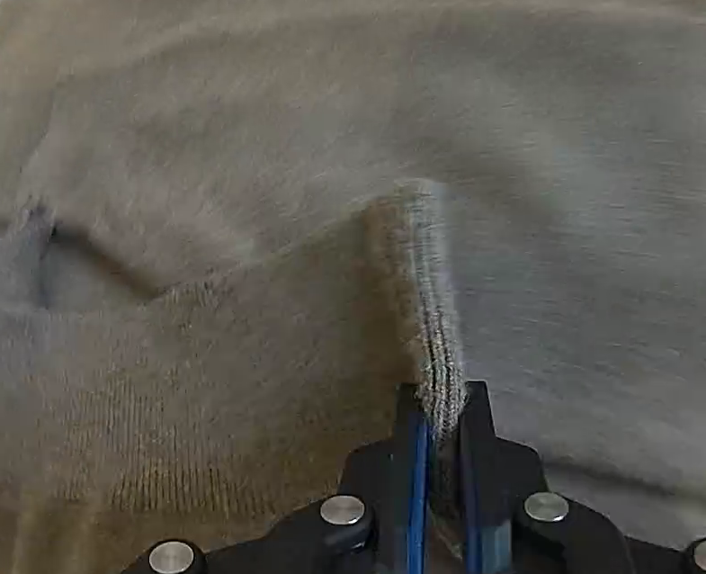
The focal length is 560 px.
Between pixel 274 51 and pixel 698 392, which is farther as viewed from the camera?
pixel 274 51

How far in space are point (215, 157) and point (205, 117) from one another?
0.065 ft

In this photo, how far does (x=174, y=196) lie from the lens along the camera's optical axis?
20.1 centimetres

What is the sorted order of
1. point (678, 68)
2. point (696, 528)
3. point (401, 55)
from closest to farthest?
point (696, 528) → point (678, 68) → point (401, 55)

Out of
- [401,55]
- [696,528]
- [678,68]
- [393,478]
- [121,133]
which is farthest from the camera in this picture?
[121,133]

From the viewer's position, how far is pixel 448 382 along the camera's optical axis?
0.116 metres

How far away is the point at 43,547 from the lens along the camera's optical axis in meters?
0.193

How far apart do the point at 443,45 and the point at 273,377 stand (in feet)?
0.391

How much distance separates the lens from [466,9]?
0.171m

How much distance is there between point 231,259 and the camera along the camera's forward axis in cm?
18.4

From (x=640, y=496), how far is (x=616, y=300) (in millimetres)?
55

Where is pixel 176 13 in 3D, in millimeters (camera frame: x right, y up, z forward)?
(-85, 123, 225)

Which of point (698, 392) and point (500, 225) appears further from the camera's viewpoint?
point (500, 225)

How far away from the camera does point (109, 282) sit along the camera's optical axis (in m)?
0.207

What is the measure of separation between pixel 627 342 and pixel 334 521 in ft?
0.318

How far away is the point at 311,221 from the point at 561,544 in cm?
12.7

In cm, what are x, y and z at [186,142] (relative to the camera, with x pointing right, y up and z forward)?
(-6.6, 5.4, 20.4)

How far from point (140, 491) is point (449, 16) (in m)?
0.196

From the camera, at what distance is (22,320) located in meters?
0.204

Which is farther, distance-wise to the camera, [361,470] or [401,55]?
[401,55]

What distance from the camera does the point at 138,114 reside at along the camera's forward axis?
8.58 inches

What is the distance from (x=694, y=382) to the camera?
0.413 ft

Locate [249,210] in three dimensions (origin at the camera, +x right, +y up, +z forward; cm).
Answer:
(-3.5, 2.5, 18.6)
